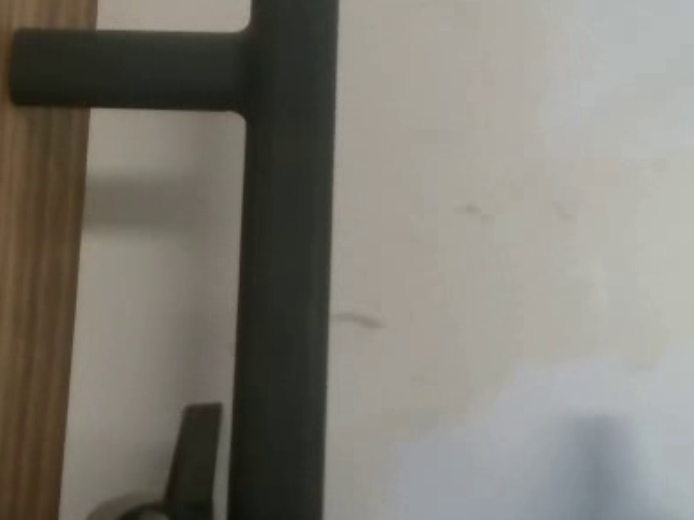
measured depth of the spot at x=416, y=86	9.8 inches
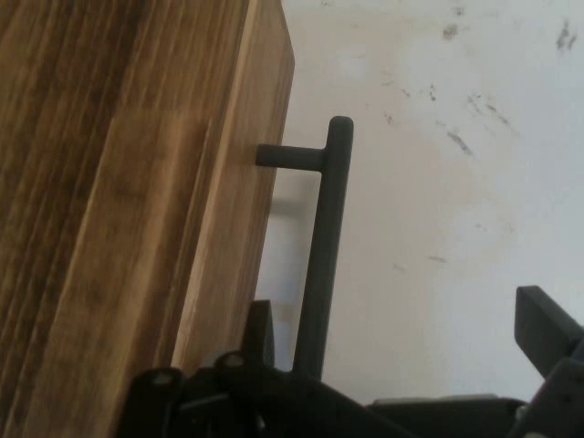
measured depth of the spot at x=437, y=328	13.6 inches
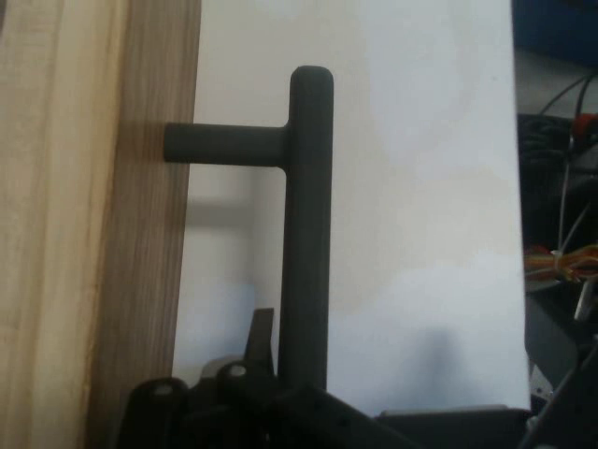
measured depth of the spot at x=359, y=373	9.6 inches
